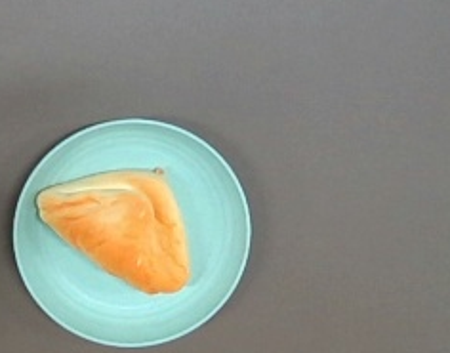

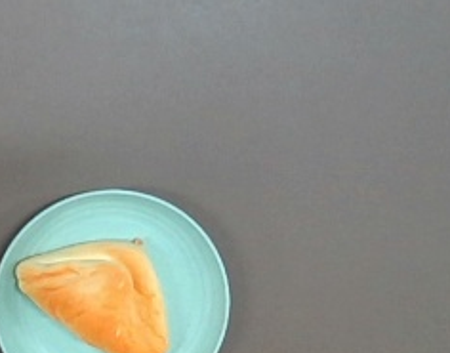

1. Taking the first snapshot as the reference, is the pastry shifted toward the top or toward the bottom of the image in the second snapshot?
toward the bottom
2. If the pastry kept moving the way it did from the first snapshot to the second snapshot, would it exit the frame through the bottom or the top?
the bottom
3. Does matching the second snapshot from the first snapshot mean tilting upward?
yes
